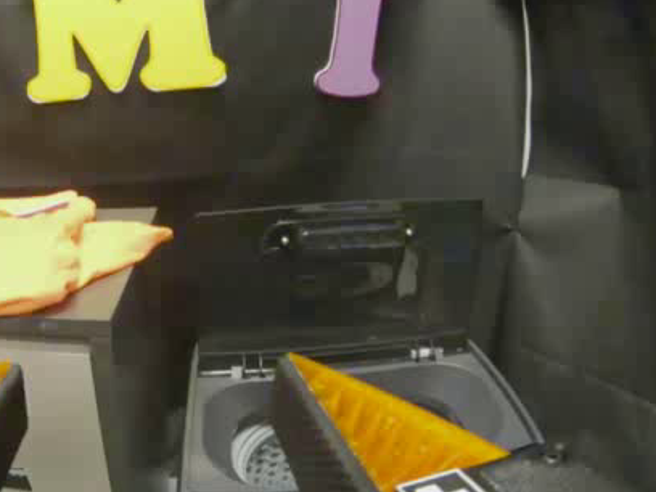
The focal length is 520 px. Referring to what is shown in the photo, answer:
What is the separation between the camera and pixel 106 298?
33.9cm

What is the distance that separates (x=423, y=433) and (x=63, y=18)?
0.859m

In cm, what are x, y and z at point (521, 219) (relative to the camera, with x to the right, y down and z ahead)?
(40.1, -4.4, 100.0)

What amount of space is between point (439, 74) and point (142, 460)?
87.1 cm

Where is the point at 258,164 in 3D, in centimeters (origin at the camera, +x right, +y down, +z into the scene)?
(-12.7, -17.0, 93.3)

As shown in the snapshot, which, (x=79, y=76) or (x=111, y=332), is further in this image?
(x=79, y=76)

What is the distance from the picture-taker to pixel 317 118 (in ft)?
3.025

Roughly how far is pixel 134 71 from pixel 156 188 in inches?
9.60

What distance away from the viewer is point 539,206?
0.950 m

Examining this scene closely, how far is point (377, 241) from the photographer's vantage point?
602 mm

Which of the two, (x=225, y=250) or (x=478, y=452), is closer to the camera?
(x=478, y=452)

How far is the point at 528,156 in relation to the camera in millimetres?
1006

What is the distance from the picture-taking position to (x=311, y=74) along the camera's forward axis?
2.873ft

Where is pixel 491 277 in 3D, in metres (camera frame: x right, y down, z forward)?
(0.350, 0.084, 1.054)

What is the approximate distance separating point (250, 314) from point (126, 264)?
0.235 meters

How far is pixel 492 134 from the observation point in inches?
38.89

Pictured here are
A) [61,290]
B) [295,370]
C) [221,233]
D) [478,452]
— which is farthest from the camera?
[221,233]

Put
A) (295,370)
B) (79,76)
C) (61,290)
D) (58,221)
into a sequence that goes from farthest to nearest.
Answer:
1. (79,76)
2. (58,221)
3. (61,290)
4. (295,370)

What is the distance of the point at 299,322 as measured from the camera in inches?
24.70

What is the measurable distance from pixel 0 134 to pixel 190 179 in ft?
1.158

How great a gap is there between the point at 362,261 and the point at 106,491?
0.389 m

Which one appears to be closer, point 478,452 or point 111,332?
point 478,452

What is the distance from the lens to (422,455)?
0.107m
